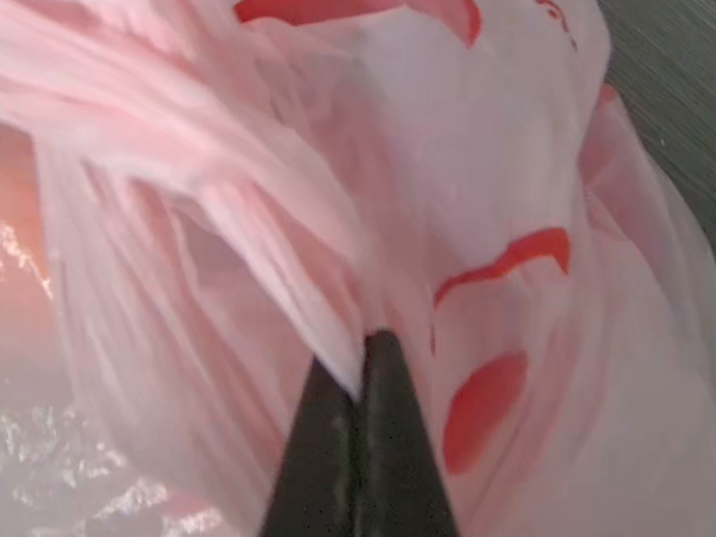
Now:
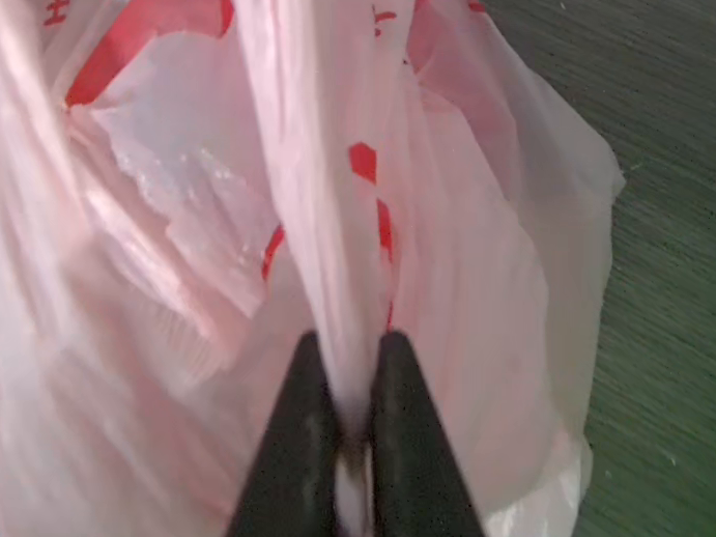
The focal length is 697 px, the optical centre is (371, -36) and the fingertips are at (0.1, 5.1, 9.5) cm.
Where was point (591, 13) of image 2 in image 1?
[687, 158]
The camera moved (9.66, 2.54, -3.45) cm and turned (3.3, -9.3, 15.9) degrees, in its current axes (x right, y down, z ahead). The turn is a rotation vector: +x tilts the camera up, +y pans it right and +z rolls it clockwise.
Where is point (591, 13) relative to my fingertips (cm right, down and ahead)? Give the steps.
In image 1: (687, 158)
Lens distortion: small
Without the rotation = (687, 158) rotated by (-3.3, 9.3, -15.9) degrees = (895, 101)
Disparity in x = 895 − 591 = 304 px
Pixels from centre = 895 − 371 = 524 px
Depth = (focal length × move right − pixels from centre × move ahead) ÷ disparity = (697 × 9.66 − 524 × (-3.45)) ÷ 304 = (6733.02 − (-1807.8)) ÷ 304 = 8540.82 ÷ 304 = 28.1 cm
Right of the camera = (x − centre x) × depth ÷ focal length = (591 − 371) × 28.1 ÷ 697 = 8.9 cm
Down from the camera = (y − centre y) × depth ÷ focal length = (13 − (-36)) × 28.1 ÷ 697 = 2.0 cm
From the fingertips = (right, down, depth) − fingertips = (8.9, 2.0, 28.1) − (0.1, 5.1, 9.5) = (8.8, -3.1, 18.6) cm
Between the fingers? no
